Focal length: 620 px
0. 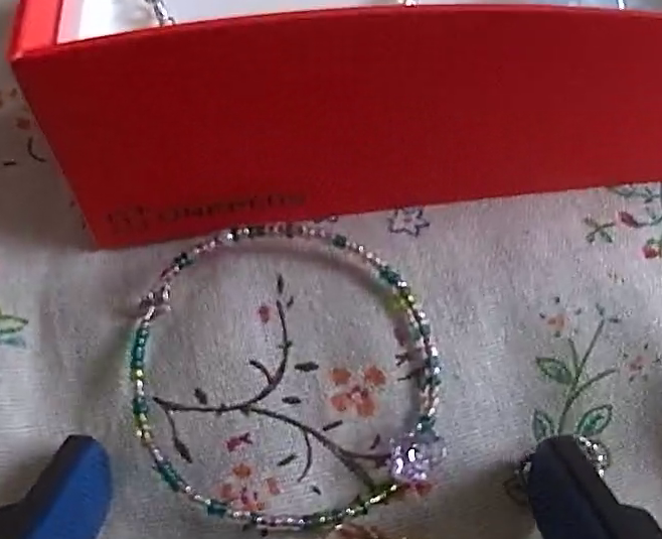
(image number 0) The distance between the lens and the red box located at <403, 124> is one hundred nine millimetres.
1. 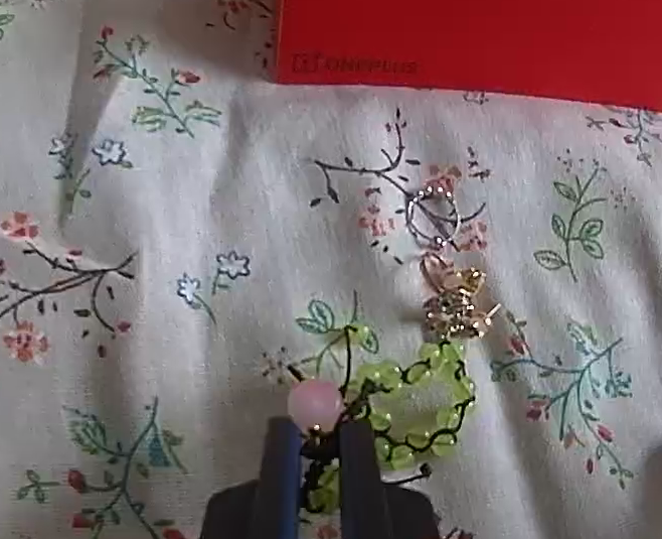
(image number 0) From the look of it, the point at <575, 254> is one hundred thirty-two millimetres from the camera.
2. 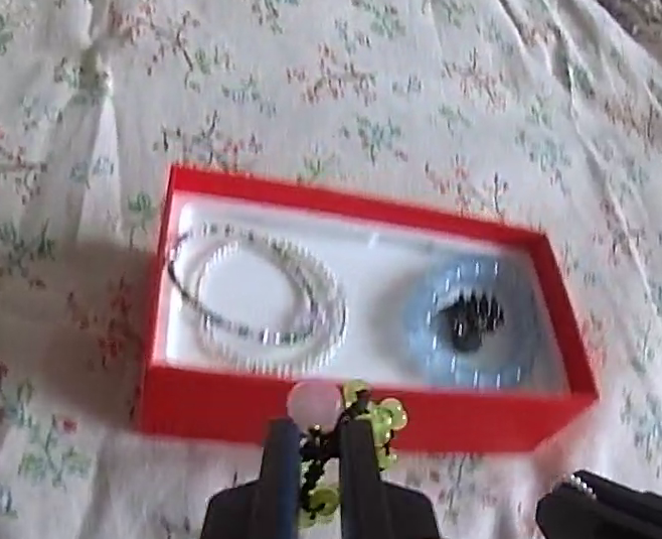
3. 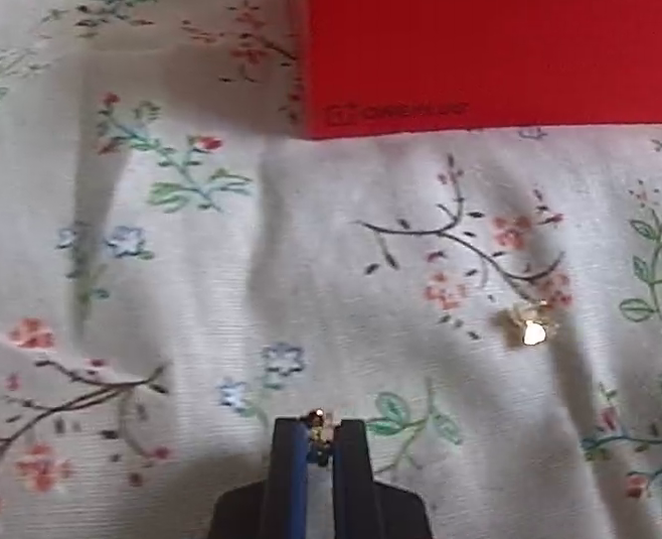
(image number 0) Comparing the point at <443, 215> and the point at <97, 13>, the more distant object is the point at <443, 215>.
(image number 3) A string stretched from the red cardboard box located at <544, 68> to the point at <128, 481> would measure one hundred fifty millimetres.
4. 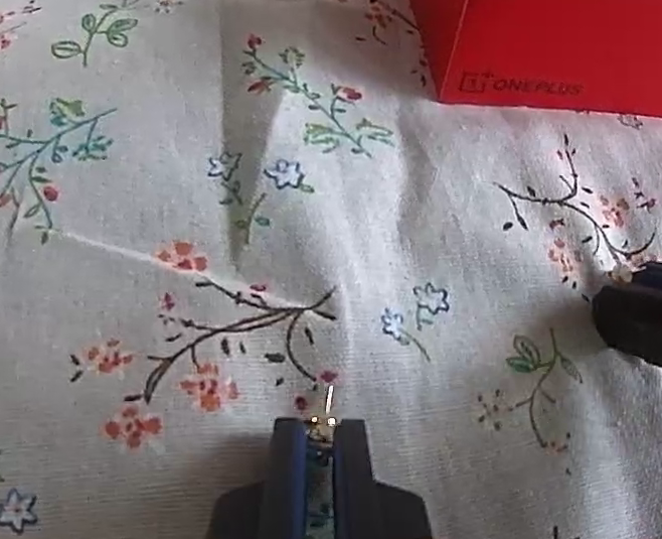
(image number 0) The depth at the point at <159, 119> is ninety-six millimetres.
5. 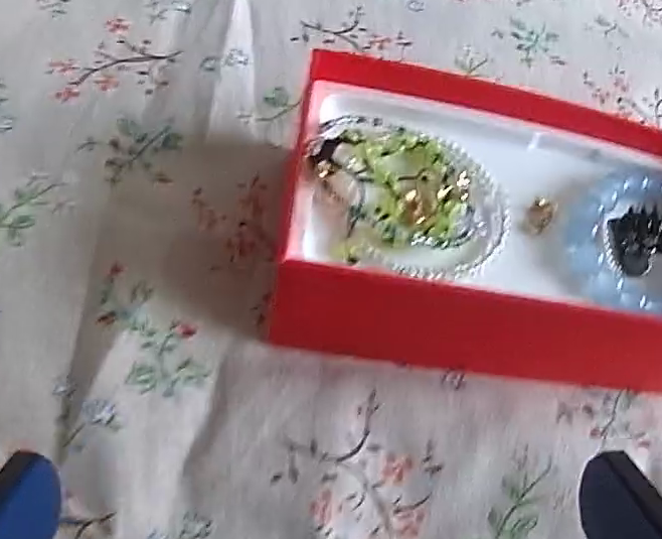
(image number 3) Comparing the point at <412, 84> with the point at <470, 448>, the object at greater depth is the point at <412, 84>.
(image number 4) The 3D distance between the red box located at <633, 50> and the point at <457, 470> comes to one hundred thirty-three millimetres.
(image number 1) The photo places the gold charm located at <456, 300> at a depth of one hundred sixty-eight millimetres.
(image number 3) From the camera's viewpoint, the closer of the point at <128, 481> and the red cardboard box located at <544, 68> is the point at <128, 481>.
